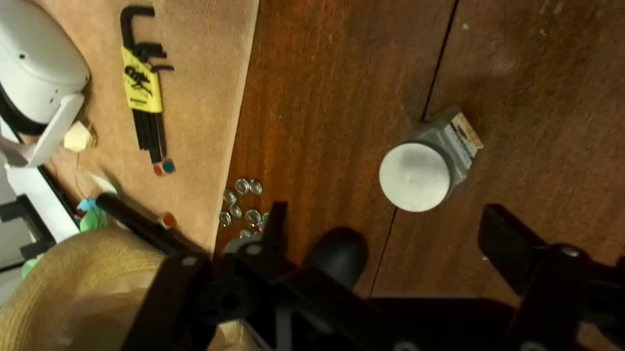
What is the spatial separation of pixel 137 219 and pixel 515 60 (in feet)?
1.609

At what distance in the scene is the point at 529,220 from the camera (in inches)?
11.55

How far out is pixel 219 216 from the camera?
18.63 inches

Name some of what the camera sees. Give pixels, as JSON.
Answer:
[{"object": "round whitish lid", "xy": [414, 176]}]

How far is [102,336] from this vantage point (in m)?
0.446

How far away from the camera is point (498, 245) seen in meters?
0.143

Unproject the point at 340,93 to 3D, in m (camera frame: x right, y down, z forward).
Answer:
(0.023, -0.078, 0.333)

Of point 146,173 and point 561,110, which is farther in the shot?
point 146,173

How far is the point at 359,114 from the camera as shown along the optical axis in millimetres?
331

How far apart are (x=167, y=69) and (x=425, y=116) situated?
0.978 ft

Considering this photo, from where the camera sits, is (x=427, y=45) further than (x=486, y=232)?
Yes

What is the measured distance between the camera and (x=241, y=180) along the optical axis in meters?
0.430

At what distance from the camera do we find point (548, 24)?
24.4 centimetres

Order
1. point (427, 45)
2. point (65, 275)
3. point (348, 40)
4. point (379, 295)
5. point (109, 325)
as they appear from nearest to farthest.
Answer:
point (427, 45)
point (348, 40)
point (379, 295)
point (65, 275)
point (109, 325)

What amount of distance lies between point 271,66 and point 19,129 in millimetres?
364

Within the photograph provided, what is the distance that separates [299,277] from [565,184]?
0.867 ft

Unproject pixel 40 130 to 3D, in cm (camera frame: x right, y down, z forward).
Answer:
(-37.2, -6.3, 48.6)

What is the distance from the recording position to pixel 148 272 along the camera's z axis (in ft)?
1.564
